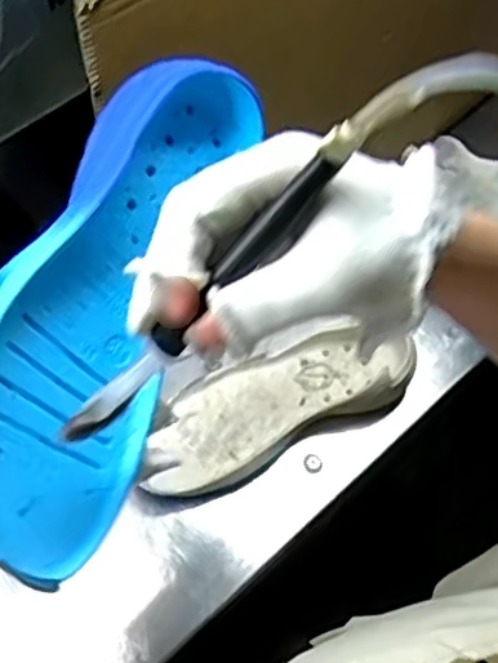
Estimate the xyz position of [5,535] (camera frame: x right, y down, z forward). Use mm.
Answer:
(-100, 83, 322)

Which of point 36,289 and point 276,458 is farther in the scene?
point 276,458

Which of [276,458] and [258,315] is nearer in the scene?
[258,315]

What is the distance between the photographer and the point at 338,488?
729 mm

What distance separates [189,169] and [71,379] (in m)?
0.127

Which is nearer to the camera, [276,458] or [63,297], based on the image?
[63,297]

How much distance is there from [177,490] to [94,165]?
1.201 ft

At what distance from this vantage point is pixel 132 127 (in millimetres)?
383

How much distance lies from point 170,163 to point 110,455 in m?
0.150

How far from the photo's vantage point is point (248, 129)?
0.430m

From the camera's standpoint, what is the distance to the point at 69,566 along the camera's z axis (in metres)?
0.337

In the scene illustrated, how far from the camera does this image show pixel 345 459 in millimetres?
748

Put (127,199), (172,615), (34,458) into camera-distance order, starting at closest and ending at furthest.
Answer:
(34,458) < (127,199) < (172,615)

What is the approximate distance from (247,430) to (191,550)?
11.9 cm

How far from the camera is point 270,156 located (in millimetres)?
310

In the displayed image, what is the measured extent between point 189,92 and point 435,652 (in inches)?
11.61

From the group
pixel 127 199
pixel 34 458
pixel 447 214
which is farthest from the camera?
pixel 127 199

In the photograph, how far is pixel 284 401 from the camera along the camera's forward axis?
0.742m

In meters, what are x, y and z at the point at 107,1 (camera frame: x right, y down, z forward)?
(-0.077, -0.178, 0.452)

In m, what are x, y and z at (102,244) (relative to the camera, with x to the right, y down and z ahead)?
(-0.068, -0.040, 0.379)

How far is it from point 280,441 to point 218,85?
1.220ft

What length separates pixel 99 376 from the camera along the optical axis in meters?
0.379

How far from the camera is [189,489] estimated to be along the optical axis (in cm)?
68.1
